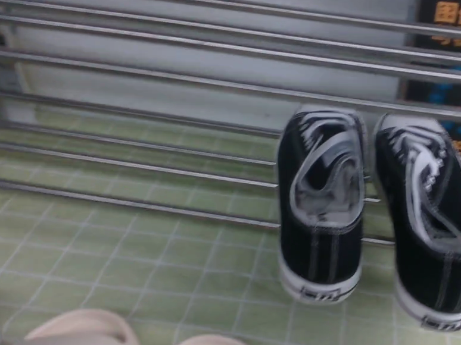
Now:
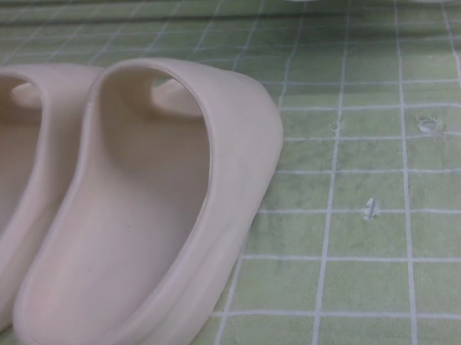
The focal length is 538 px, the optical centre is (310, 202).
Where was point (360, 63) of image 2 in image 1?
[358, 327]
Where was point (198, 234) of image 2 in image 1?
out of view
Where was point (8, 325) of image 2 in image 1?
out of view
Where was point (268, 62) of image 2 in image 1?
[273, 308]
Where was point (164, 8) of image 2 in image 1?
[178, 198]
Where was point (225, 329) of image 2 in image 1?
out of view
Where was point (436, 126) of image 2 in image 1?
out of view
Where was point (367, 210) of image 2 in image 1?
out of view
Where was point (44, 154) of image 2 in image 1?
out of view
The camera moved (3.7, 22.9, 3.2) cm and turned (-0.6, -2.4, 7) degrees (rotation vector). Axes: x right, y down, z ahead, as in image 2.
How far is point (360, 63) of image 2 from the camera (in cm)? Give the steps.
Same point in image 1: (358, 327)
Lens distortion: small
Without the rotation = (358, 327) rotated by (0.6, 2.4, -7) degrees = (395, 314)
Parallax in y = 314 - 63 = 251 px
Pixels from centre = 314 - 202 = 112 px
Depth = (focal length × move down - pixels from centre × move ahead) / parallax = (538 × 22.9 - 112 × 3.2) / 251 = (12320.2 - 358.4) / 251 = 11961.8 / 251 = 47.7 cm
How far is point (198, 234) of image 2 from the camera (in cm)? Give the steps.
Same point in image 1: out of view, so can't triangulate
Depth ≈ 27.4 cm
